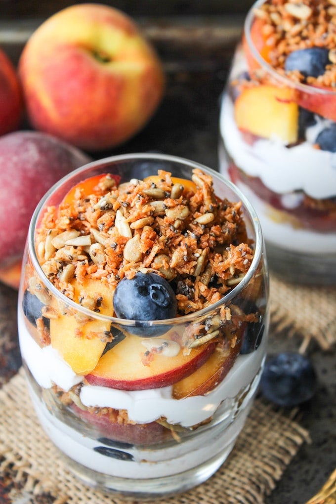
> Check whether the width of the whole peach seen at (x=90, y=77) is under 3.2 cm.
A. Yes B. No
B
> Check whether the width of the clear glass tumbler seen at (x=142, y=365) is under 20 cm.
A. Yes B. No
A
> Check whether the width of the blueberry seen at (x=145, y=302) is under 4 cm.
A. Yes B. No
A
